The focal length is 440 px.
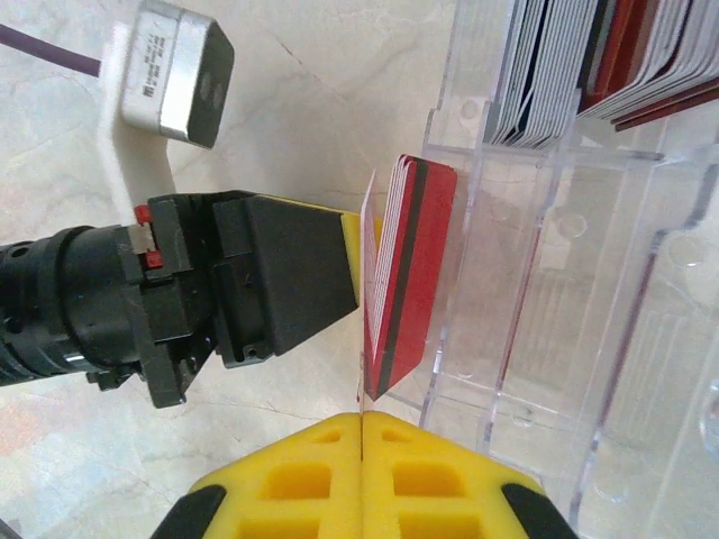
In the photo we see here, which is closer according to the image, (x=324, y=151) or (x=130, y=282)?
(x=130, y=282)

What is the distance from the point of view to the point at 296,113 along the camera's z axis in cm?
21.9

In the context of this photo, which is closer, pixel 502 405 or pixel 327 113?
pixel 502 405

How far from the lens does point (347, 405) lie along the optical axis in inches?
8.96

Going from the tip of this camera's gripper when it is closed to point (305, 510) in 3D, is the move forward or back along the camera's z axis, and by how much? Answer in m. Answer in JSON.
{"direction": "back", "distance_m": 0.035}

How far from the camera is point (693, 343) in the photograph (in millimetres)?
154

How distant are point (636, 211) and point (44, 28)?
0.384m

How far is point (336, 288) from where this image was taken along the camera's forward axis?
0.161 meters

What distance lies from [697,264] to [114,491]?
403 mm

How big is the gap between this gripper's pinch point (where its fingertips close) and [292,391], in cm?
15.8

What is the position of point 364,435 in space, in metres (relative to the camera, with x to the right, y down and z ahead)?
(0.002, 0.029, 0.079)

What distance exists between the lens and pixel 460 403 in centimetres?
19.9

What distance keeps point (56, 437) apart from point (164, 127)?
35.3 cm

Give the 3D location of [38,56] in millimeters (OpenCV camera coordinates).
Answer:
(-227, -155, 315)

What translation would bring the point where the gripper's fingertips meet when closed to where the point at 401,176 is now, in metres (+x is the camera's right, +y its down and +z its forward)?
(0.013, -0.064, 0.043)

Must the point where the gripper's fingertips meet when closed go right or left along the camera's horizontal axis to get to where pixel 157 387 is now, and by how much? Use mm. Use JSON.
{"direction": "left", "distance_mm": 63}

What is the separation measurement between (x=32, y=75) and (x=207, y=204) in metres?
0.269

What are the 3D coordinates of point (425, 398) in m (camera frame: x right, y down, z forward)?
(0.033, 0.059, 0.206)

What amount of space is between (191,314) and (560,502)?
167 millimetres

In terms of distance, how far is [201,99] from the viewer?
0.508ft

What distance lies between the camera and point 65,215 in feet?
1.067

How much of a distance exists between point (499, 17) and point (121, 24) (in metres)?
0.138

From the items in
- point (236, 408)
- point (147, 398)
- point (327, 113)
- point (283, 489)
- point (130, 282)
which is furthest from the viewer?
point (147, 398)

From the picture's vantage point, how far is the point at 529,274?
0.177 meters

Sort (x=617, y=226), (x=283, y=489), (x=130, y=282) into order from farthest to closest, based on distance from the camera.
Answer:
(x=617, y=226), (x=130, y=282), (x=283, y=489)

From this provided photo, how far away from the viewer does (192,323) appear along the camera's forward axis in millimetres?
140

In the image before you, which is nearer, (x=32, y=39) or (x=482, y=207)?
(x=482, y=207)
